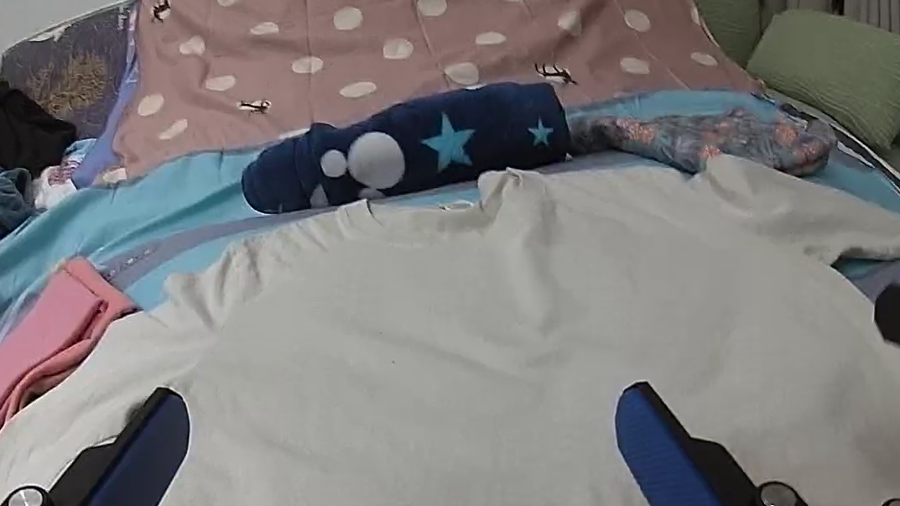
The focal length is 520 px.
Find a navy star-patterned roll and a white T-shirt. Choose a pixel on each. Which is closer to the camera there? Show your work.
Navy star-patterned roll: pixel (412, 153), depth ≈ 53.9 cm
White T-shirt: pixel (455, 367), depth ≈ 26.8 cm
Compare the depths: 26.8 < 53.9
Answer: white T-shirt
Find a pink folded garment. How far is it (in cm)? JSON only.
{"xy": [33, 343], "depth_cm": 42.1}
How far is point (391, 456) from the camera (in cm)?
22.0
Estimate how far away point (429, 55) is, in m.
1.040
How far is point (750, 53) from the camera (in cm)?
118.4
